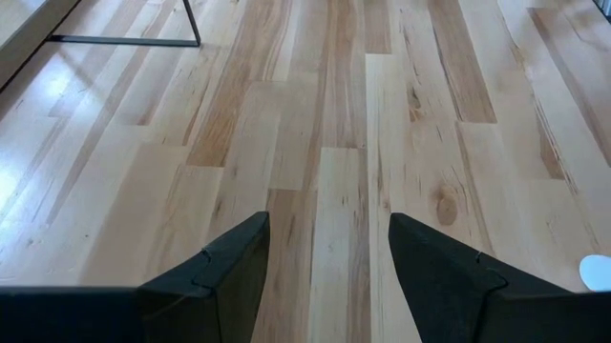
[INFO] jaw tip to the white cap at pixel 596,272 distance (meters): 0.243
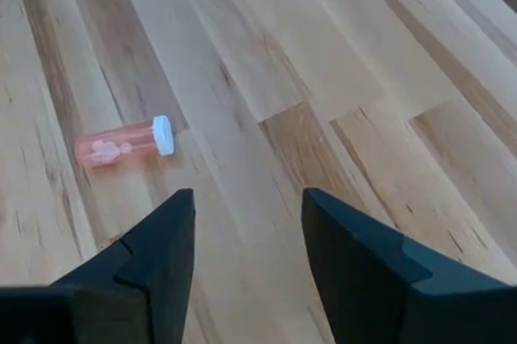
[INFO] jaw tip to the pink bottle at pixel 125,145 distance (meters): 0.185
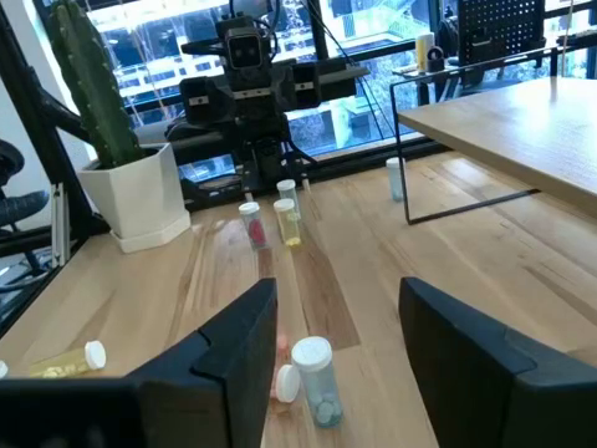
[INFO] jaw tip to the bluish bottle at pixel 317,381 distance (meters): 0.172
